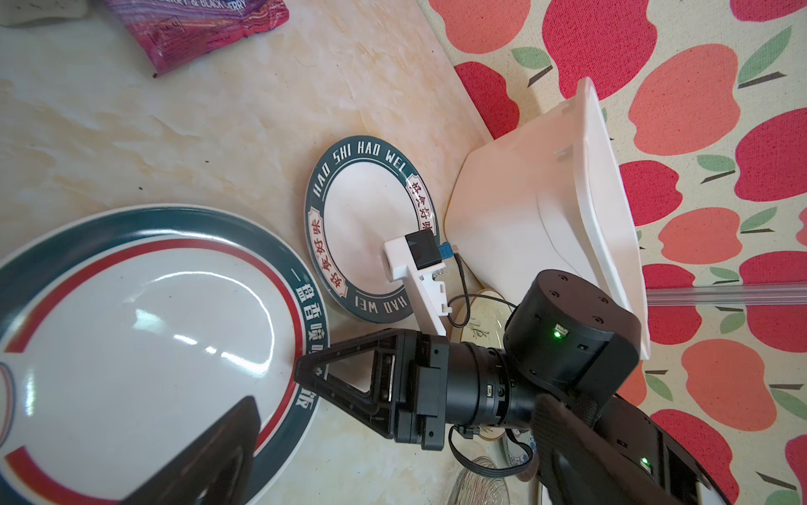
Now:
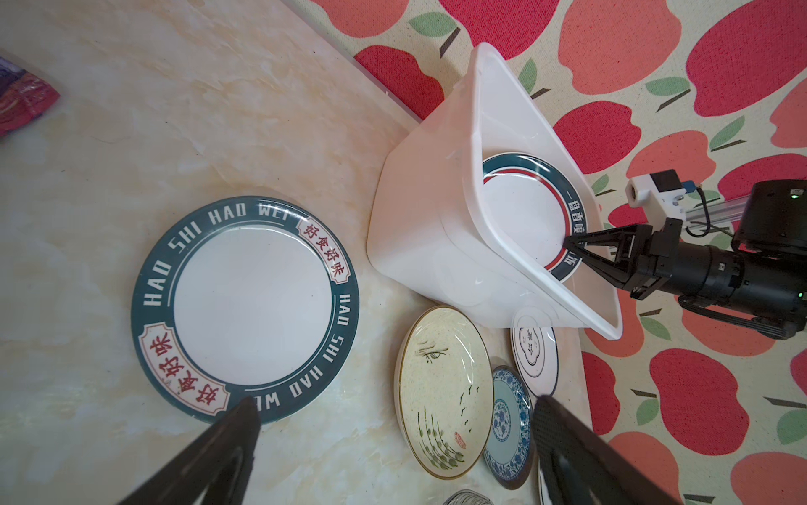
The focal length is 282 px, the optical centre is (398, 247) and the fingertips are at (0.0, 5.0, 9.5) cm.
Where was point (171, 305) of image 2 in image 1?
[324, 201]
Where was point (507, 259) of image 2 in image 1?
[592, 245]
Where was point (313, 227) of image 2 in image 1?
[417, 185]
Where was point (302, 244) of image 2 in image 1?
[407, 195]
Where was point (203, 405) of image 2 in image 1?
[334, 286]
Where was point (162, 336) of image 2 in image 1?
[317, 220]
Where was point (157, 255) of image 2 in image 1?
[326, 159]
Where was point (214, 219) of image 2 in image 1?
[359, 148]
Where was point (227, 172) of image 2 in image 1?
[366, 119]
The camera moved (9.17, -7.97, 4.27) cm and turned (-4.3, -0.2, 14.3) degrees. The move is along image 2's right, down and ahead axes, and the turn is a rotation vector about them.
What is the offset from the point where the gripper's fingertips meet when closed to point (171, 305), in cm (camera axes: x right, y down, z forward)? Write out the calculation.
In image 1: (324, 201)
Lens distortion: small
Corrected for the turn = (324, 201) rotated by (4.3, 0.2, -14.3) degrees = (312, 199)
Disparity in x = 312 - 171 = 141 px
Pixels from centre = 312 - 398 = -86 px
Depth = (focal length · move right - pixels from centre · move ahead) / disparity = (282 · 9.17 - (-86) · 4.27) / 141 = (2585.94 - (-367.22)) / 141 = 2953.16 / 141 = 20.9 cm
Right of the camera ≈ -16.8 cm
Down from the camera ≈ 4.0 cm
From the fingertips = (right, down, depth) - fingertips = (-16.8, 4.0, 20.9) - (0.0, 5.0, 9.5) = (-16.8, -1.0, 11.4) cm
Would closing now pinch that exact spot? no
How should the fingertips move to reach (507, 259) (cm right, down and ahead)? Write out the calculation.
In image 1: (592, 245)
Lens distortion: small
Corrected for the turn = (592, 245) rotated by (4.3, 0.2, -14.3) degrees = (586, 175)
Disparity in y = 175 - 259 = -84 px
Pixels from centre = 175 - 247 = -72 px
Depth = (focal length · move down - pixels from centre · move ahead) / disparity = (282 · (-7.97) - (-72) · 4.27) / (-84) = (-2247.54 - (-307.44)) / (-84) = -1940.1 / (-84) = 23.1 cm
Right of the camera = (x - centre x) · depth / focal length = (507 - 398) · 23.1 / 282 = 8.9 cm
Down from the camera = (y - centre y) · depth / focal length = (259 - 247) · 23.1 / 282 = 1.0 cm
From the fingertips = (right, down, depth) - fingertips = (8.9, 1.0, 23.1) - (0.0, 5.0, 9.5) = (8.9, -4.0, 13.6) cm
Would closing now pinch that exact spot? no
